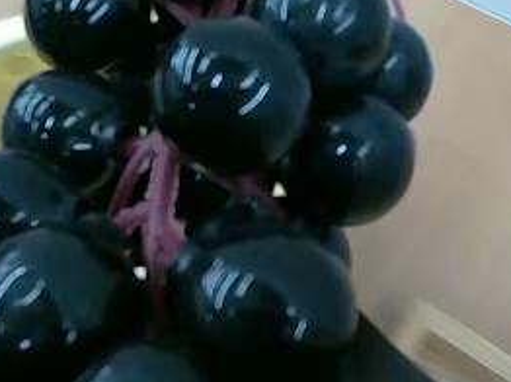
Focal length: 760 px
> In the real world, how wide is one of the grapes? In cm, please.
Approx. 2.1cm
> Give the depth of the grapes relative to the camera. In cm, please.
Approx. 9.9cm
